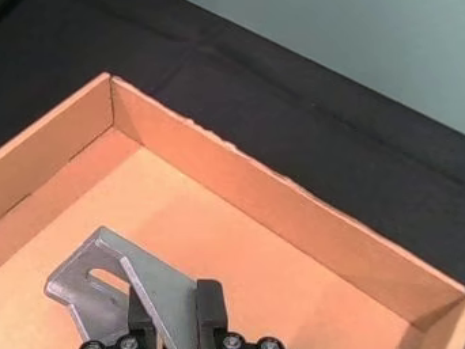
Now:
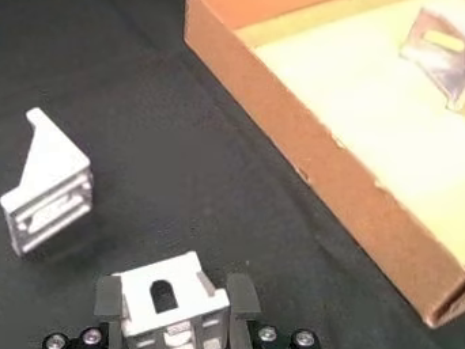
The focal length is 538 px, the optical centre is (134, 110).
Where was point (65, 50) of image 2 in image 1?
out of view
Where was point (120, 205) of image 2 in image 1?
out of view
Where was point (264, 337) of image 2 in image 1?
on the gripper
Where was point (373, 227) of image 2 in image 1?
out of view
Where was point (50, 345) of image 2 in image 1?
on the gripper
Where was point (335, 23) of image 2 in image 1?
[4, 264]
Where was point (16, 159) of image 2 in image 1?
out of view
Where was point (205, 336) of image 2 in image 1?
out of view
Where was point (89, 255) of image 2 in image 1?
out of view
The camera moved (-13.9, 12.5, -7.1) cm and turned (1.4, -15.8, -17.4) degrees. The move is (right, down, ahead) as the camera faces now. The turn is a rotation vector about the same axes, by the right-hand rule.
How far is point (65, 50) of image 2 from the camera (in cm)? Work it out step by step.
Same point in image 1: out of view, so can't triangulate
Estimated depth ~ 32.1 cm
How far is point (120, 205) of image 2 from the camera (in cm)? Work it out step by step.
Same point in image 1: out of view, so can't triangulate
Estimated depth ~ 24.4 cm
